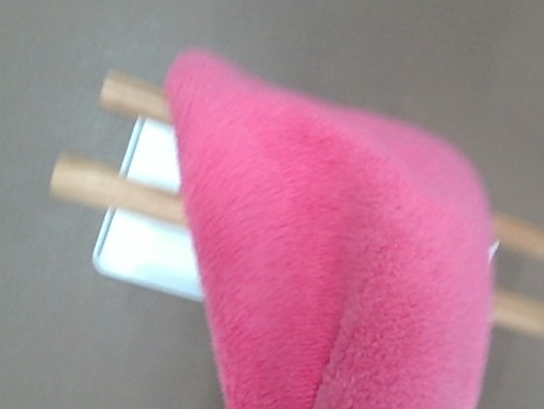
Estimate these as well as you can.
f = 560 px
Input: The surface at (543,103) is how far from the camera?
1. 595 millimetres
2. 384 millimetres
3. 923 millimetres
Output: 2
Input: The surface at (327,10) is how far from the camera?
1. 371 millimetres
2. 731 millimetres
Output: 1
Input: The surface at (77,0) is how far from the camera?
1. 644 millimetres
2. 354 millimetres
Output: 2
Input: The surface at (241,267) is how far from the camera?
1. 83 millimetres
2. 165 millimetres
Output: 2
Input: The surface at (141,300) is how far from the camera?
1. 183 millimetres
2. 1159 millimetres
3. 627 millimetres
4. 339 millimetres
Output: 4
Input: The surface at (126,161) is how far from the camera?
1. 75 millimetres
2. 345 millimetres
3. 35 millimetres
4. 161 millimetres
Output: 2
